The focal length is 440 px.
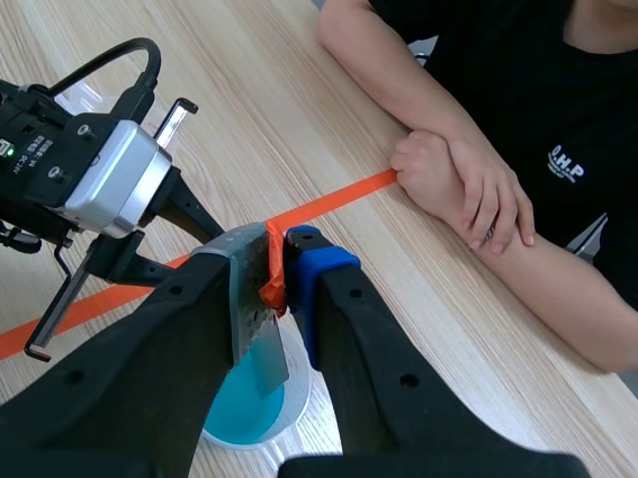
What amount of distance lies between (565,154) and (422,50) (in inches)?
11.01

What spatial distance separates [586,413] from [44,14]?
2.531 ft

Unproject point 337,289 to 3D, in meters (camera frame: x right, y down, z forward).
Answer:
(0.004, 0.010, 0.092)

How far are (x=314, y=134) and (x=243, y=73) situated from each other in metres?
0.123

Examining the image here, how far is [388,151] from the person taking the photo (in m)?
0.579

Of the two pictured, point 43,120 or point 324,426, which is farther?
point 324,426

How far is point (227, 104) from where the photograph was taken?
0.532 metres

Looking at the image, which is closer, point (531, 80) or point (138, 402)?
point (138, 402)

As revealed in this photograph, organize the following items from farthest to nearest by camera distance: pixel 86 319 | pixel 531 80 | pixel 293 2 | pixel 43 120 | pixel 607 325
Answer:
pixel 293 2, pixel 531 80, pixel 607 325, pixel 86 319, pixel 43 120

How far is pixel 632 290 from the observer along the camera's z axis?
0.468 metres

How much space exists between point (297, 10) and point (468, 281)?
470mm

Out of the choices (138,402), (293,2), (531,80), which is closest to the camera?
(138,402)

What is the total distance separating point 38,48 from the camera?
483 millimetres

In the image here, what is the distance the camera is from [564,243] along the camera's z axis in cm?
62.9

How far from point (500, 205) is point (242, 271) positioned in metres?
0.452

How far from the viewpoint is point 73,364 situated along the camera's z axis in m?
0.067

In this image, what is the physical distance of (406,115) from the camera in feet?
1.864

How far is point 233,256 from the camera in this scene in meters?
0.103

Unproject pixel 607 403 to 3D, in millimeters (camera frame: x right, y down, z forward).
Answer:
(331, 189, 500)

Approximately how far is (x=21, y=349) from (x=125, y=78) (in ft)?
1.030

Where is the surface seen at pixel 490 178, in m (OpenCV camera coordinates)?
(0.196, -0.070, 0.501)

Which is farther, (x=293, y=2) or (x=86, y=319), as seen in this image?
(x=293, y=2)

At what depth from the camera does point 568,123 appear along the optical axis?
1.669 feet
